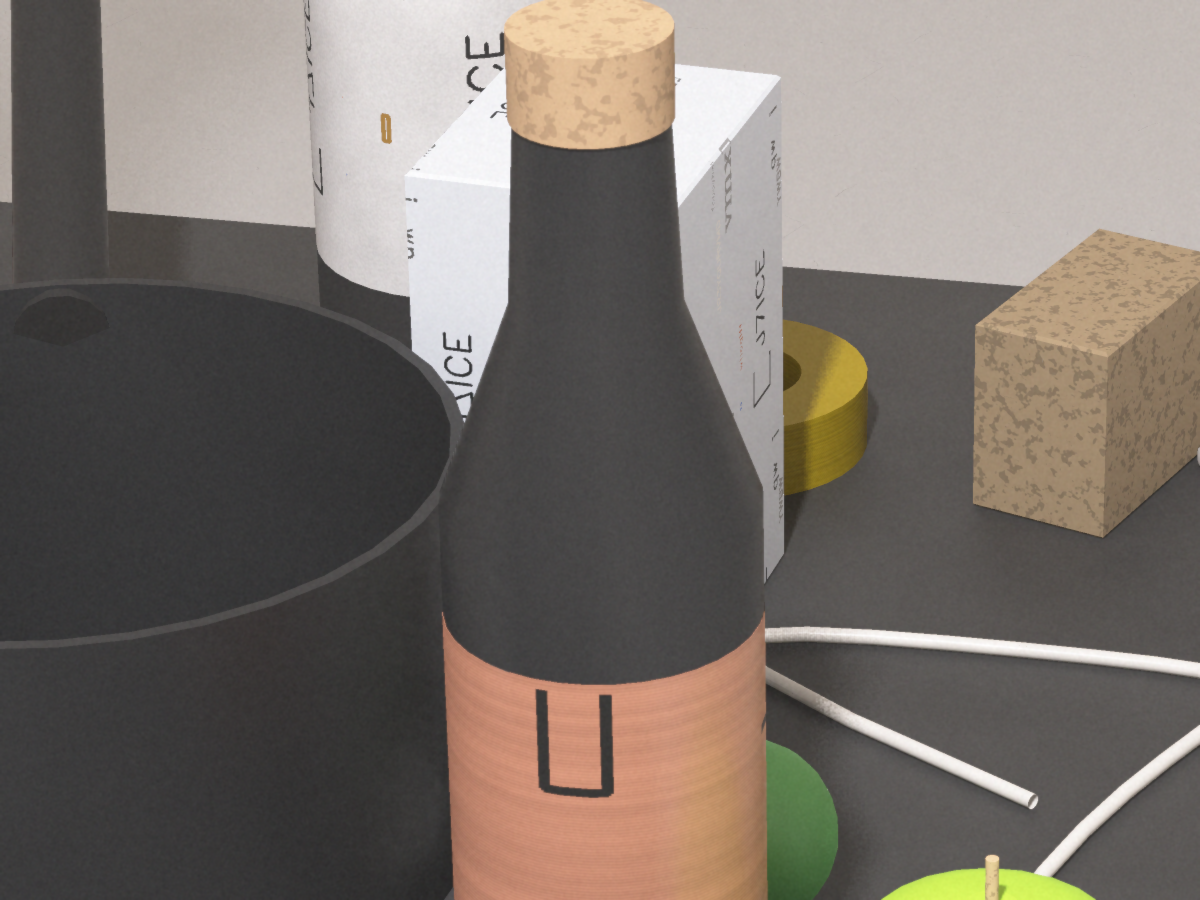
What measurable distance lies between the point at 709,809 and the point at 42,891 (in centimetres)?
14.8

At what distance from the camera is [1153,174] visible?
10.593 ft

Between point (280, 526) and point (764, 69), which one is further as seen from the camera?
point (764, 69)

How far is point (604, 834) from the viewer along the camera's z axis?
91.0 cm

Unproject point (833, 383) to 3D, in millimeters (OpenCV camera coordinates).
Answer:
(58, -16, 1222)

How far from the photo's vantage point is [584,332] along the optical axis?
88.0cm

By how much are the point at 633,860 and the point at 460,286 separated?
212 millimetres

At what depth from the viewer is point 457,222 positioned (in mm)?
1083

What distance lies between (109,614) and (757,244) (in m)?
0.17

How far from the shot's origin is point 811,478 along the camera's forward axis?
121.2 cm

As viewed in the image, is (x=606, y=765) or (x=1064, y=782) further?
(x=1064, y=782)

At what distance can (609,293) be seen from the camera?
2.878 feet

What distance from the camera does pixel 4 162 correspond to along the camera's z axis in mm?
3289

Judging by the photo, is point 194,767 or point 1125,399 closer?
point 194,767

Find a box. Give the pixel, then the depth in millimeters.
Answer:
(1089, 384), 1170 millimeters

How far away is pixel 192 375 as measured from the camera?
1.11 meters

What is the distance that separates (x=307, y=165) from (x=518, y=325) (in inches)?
94.38

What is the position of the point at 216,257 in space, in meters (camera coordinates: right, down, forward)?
(-0.104, -0.052, 1.343)
